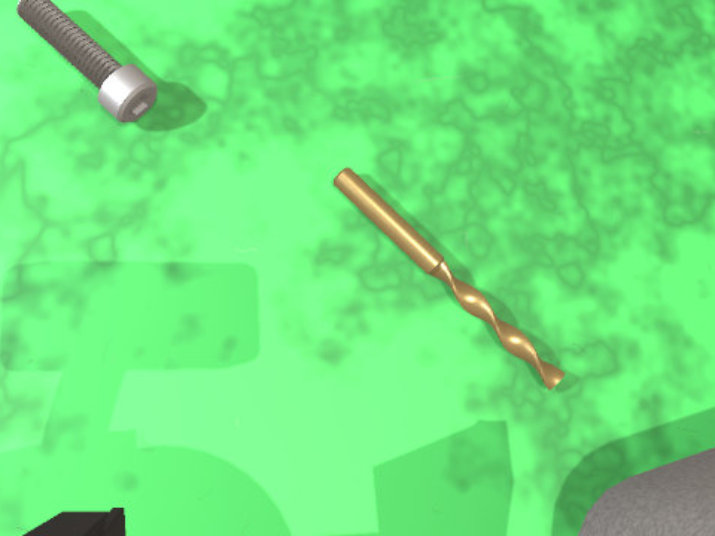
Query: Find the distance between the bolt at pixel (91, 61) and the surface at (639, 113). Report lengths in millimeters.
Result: Estimated: 182 mm.
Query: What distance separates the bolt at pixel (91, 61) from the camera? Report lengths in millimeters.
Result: Depth: 193 mm.
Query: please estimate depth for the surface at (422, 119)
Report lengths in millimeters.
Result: Close to 220 mm.
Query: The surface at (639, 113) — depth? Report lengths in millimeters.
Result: Roughly 235 mm.
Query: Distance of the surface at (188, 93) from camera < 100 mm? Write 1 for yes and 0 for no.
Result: 0
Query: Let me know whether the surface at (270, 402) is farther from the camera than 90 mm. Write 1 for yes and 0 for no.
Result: 1
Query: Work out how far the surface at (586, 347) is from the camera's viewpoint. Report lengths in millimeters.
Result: 212 mm.
